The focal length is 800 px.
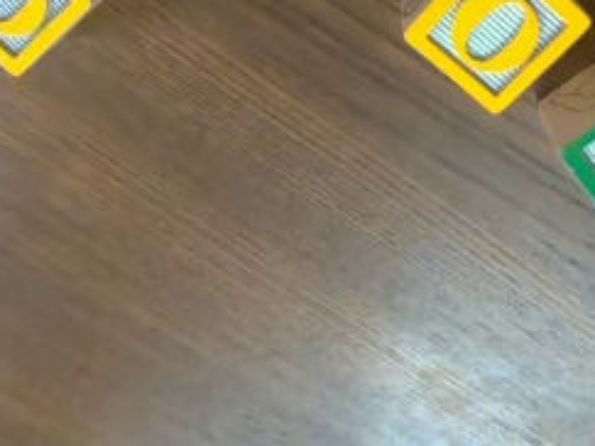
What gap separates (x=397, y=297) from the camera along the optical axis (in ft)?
0.82

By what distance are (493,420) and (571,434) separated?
27 millimetres

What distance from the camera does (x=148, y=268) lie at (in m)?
0.26

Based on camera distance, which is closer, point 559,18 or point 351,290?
point 559,18

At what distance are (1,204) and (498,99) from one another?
0.15 metres

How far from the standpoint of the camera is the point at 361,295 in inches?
9.88

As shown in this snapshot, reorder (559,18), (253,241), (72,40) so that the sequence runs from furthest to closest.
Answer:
(253,241) → (72,40) → (559,18)

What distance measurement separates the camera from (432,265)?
0.24 m

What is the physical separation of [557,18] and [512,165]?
60mm

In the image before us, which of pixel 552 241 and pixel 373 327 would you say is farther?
pixel 373 327

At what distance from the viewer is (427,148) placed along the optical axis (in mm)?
223

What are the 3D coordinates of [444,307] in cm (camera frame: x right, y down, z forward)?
(4.6, 2.6, 25.0)

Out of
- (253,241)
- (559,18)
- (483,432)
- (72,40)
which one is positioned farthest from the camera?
(483,432)

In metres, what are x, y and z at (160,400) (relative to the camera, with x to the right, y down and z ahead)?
(-0.048, 0.062, 0.284)

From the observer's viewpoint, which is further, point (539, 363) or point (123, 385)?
point (123, 385)

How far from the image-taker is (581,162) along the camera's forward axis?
0.615 ft

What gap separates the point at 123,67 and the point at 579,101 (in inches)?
4.79

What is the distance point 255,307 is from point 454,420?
3.11 inches

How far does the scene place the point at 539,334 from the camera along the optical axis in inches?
9.89

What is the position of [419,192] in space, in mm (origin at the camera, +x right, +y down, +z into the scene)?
(36, -9, 230)

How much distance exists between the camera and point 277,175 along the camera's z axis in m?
0.23

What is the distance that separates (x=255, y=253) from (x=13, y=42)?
0.315 ft

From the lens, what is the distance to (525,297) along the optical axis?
0.803ft
